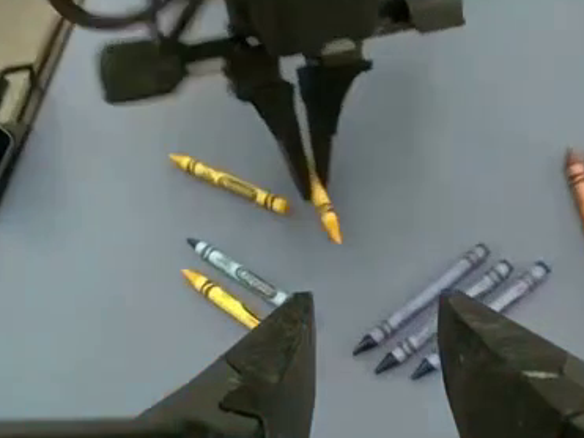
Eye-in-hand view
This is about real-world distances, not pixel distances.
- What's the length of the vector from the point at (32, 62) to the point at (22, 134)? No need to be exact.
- 0.07 m
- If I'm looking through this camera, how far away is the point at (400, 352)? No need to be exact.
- 0.26 m
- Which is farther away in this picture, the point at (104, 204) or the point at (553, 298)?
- the point at (104, 204)
